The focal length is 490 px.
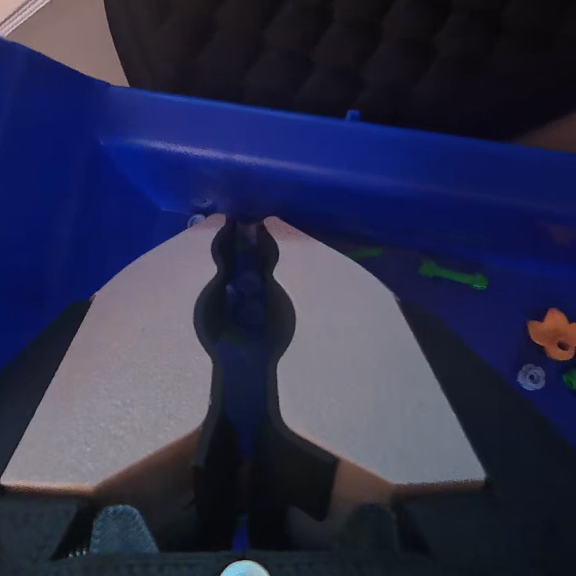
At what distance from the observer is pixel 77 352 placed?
0.269 ft

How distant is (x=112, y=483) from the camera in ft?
0.21

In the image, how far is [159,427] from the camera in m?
0.07

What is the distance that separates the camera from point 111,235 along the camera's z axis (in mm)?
125

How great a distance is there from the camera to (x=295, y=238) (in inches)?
4.50

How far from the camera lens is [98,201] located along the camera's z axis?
11.6 centimetres
